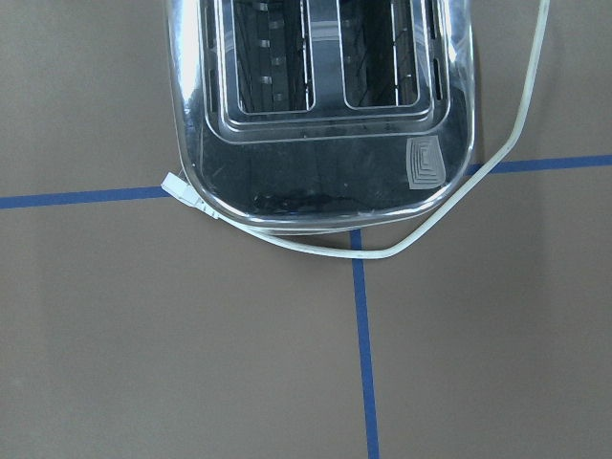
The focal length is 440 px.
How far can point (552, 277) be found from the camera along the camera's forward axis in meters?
0.414

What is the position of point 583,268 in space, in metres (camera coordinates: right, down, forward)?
(0.261, 0.035, 0.416)

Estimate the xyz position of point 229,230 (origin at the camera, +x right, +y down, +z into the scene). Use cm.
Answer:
(-6.9, 0.0, 40.0)

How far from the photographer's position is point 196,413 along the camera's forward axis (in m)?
0.394

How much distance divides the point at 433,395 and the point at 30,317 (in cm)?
36.7

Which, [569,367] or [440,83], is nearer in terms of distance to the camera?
[440,83]

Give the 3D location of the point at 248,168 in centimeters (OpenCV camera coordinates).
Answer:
(-2.8, -3.1, 21.7)

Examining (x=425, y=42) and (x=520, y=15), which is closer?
(x=425, y=42)

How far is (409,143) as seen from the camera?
0.727ft

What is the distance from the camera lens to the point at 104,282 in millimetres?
394

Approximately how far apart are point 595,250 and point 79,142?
1.589 feet

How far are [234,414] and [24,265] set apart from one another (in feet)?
0.749

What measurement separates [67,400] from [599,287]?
0.495 meters

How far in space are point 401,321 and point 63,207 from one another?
0.320 metres

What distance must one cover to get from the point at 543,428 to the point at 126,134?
467mm

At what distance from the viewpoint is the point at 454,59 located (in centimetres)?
22.9

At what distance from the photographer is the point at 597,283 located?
0.416 m

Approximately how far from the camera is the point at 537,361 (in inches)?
16.18

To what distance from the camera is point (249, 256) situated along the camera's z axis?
0.400 m

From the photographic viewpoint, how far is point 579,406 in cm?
41.2

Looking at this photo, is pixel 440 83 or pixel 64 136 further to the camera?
pixel 64 136
